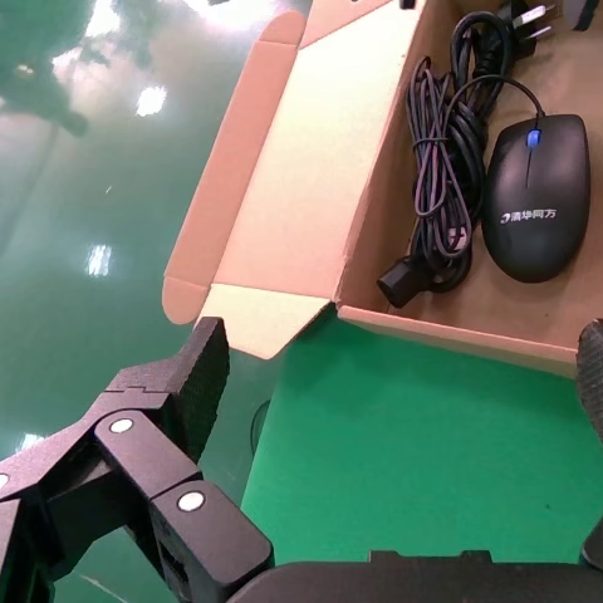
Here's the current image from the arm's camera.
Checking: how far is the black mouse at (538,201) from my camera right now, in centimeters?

29.6 centimeters.

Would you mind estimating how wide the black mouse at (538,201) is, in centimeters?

5.8 centimeters.

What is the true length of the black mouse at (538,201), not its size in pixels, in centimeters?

9.3 centimeters.

